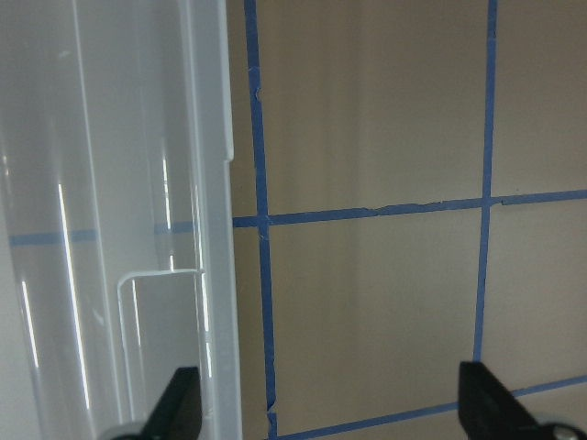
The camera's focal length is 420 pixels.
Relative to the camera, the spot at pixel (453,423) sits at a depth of 0.500m.
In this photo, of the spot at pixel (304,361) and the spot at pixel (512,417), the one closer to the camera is the spot at pixel (512,417).
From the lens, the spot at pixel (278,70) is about 0.376m away.
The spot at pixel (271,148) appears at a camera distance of 0.388m.
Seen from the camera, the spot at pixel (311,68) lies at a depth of 0.382m.
